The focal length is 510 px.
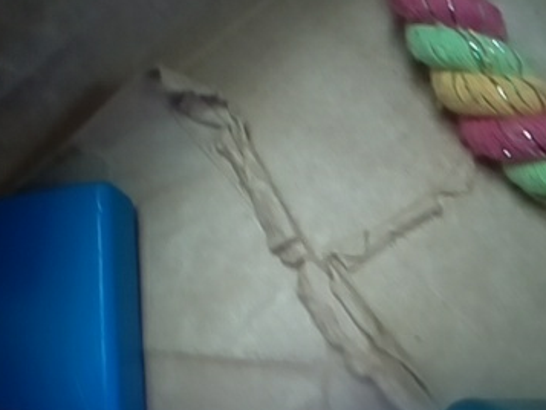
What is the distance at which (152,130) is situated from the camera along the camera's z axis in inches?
4.61

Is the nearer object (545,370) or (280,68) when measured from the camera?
(545,370)

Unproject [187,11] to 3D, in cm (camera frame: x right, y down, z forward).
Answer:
(-2.1, -4.7, 12.7)

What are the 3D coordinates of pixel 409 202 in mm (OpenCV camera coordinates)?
(28, 0, 108)

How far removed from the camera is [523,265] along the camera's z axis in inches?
4.01

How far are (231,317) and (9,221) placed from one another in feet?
0.163

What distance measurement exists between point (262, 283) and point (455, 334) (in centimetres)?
3.9

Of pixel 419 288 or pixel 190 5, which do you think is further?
pixel 190 5

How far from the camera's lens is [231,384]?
9.8 cm

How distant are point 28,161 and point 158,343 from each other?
0.178 ft

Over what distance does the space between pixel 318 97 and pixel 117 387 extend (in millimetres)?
76

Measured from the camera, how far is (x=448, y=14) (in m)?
0.103

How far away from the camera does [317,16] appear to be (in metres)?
0.124

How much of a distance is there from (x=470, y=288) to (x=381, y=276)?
0.057 ft

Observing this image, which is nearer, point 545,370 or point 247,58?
point 545,370

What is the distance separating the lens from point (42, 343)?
0.090 meters

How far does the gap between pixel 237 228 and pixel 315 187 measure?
0.019 m

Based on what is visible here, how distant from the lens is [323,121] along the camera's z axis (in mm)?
116

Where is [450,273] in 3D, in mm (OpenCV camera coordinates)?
(35, 13, 103)

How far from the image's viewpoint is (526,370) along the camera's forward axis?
9.6 centimetres

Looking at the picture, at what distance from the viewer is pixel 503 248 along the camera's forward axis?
0.339 ft
